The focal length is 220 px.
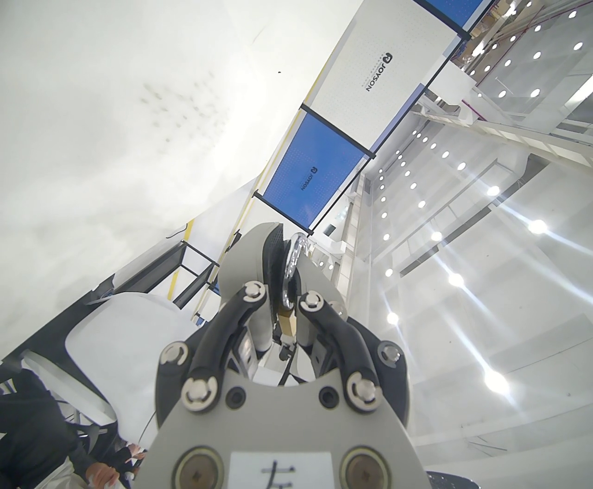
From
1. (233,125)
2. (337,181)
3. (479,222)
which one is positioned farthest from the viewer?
(479,222)

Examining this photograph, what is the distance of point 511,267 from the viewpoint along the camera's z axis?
636.4cm

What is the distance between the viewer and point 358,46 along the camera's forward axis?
2.338 meters

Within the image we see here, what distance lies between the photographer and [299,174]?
351.0 centimetres

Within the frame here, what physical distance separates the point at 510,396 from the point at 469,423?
4.529 ft

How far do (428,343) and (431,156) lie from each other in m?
7.663

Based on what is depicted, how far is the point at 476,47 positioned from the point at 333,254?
982.6 centimetres

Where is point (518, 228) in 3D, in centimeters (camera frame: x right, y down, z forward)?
(727.0, -54.7, 655.5)

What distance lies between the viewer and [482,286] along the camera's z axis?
6795mm

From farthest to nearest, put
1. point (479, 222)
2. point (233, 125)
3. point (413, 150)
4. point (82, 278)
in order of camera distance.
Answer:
point (413, 150) → point (479, 222) → point (233, 125) → point (82, 278)

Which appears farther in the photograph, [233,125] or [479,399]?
[479,399]

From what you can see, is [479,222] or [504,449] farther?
[479,222]

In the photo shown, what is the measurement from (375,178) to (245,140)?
1216.2 cm

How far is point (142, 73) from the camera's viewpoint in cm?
14.2

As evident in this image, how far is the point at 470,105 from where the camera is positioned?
7763mm

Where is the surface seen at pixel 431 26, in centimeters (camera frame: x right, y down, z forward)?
(142.7, -219.9, 200.2)

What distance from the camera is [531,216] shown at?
6.327m

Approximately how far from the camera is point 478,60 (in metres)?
7.846

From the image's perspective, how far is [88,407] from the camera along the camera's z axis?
14.03 inches

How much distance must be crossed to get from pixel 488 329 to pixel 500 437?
2.803 metres

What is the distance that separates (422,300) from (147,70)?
30.771 feet

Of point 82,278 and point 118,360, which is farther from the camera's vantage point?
point 118,360

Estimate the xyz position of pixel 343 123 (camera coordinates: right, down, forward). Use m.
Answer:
(0.739, -1.633, 2.918)
